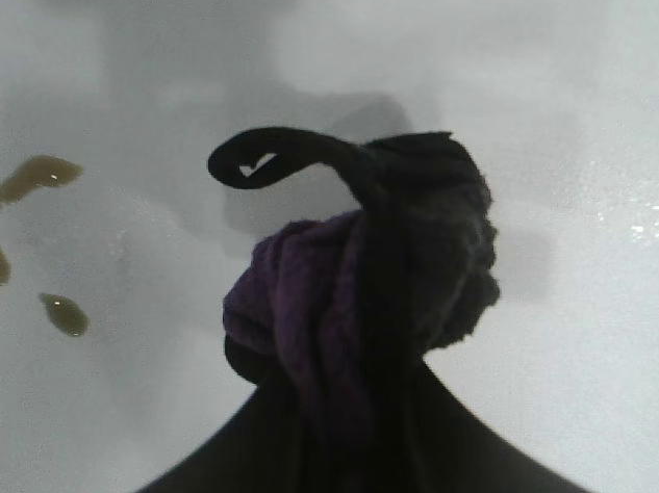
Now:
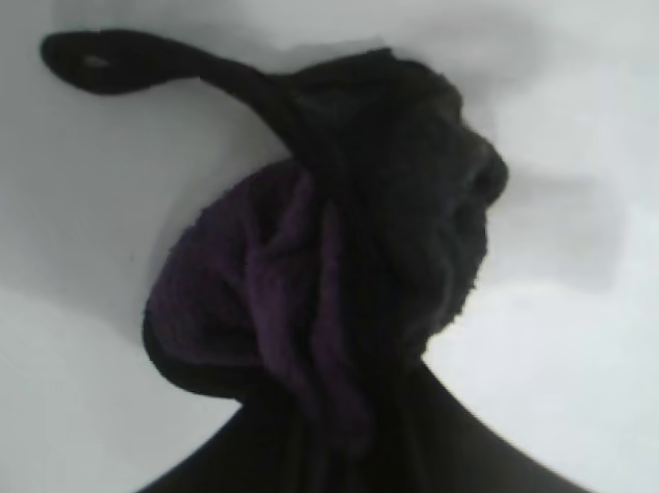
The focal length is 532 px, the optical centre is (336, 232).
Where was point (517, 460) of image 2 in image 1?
on the gripper
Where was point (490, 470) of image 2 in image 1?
on the gripper
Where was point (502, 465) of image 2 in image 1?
on the gripper
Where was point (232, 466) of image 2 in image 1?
on the gripper
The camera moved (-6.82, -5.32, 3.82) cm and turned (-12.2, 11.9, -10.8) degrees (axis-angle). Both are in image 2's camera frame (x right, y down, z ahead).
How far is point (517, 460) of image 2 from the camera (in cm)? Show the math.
Same point in image 1: it moves with the camera, so can't triangulate
Depth by eye ~ 7.0 cm
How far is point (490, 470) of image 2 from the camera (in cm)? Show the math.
Same point in image 1: it moves with the camera, so can't triangulate
Depth by eye ~ 6.7 cm
